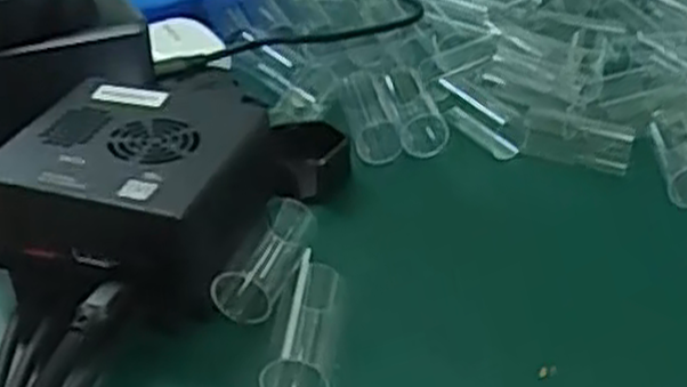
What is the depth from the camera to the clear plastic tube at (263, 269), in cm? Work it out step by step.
Edge pixels: (308, 206), (227, 317)
Actual size across the view ≈ 5.0 cm
Size in pixels = √((308 − 227)² + (317 − 206)²) = 137 px
Focal length ≈ 910 px
Distance = focal length × actual size ÷ size in pixels = 910 × 5.0 ÷ 137 = 33.2 cm
